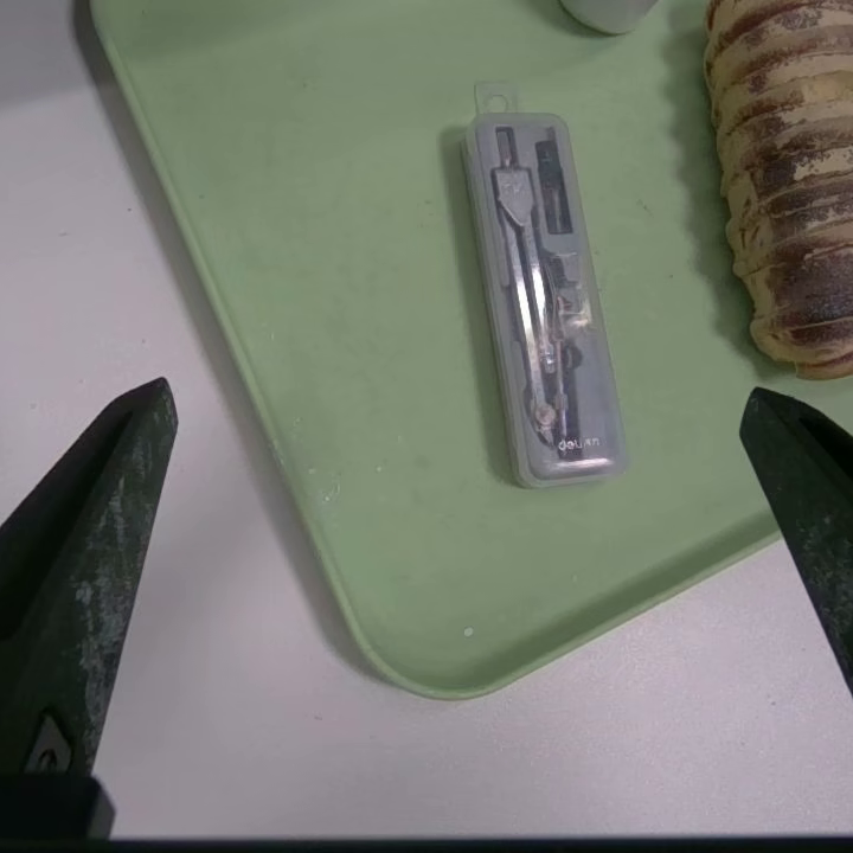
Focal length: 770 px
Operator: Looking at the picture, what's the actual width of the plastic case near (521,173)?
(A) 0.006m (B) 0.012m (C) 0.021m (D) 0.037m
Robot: (D)
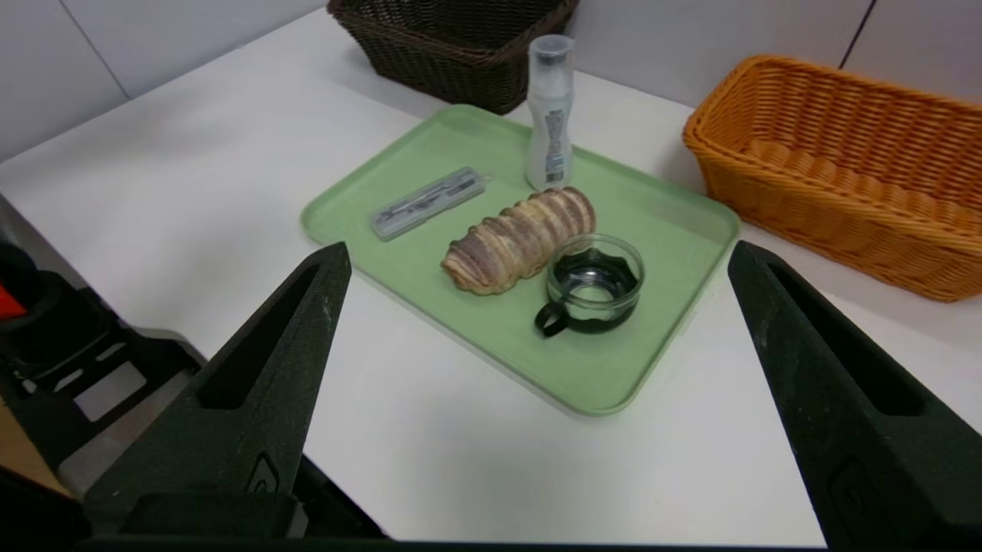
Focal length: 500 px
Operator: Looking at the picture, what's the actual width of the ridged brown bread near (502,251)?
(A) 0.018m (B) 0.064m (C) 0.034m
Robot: (B)
